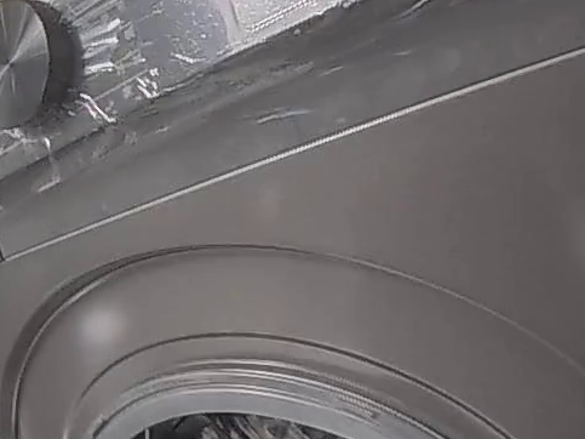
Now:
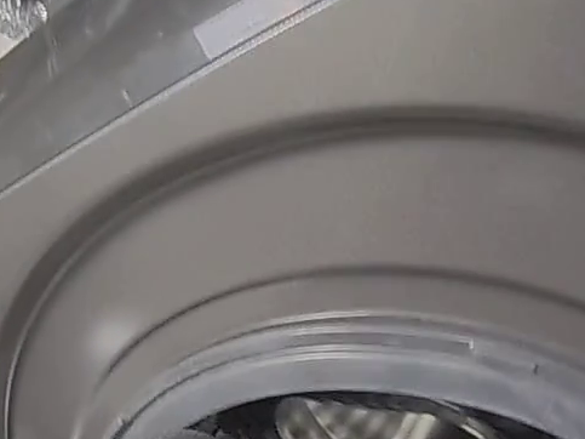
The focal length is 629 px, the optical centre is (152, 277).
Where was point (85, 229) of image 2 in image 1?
[77, 286]
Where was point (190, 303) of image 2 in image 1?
[152, 345]
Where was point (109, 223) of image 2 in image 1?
[95, 285]
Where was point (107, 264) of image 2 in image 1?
[93, 311]
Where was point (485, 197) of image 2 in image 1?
[344, 304]
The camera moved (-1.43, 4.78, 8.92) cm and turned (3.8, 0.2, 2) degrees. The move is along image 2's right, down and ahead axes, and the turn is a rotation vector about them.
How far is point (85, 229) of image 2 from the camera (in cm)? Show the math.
Same point in image 1: (77, 286)
Lens distortion: small
Corrected for the turn = (77, 286) rotated by (-3.8, -0.2, -2) degrees = (76, 330)
Parallax in y = 330 - 229 = 101 px
Pixels from centre = 330 - 277 = 53 px
Depth = (focal length · move down - pixels from centre · move ahead) / parallax = (629 · 4.78 - 53 · 8.92) / 101 = (3006.62 - 472.76) / 101 = 2533.86 / 101 = 25.1 cm
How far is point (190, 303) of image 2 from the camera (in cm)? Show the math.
Same point in image 1: (152, 345)
Lens distortion: small
Corrected for the turn = (152, 345) rotated by (-3.8, -0.2, -2) degrees = (153, 388)
Parallax in y = 388 - 303 = 85 px
Pixels from centre = 388 - 277 = 111 px
Depth = (focal length · move down - pixels from centre · move ahead) / parallax = (629 · 4.78 - 111 · 8.92) / 85 = (3006.62 - 990.12) / 85 = 2016.5 / 85 = 23.7 cm
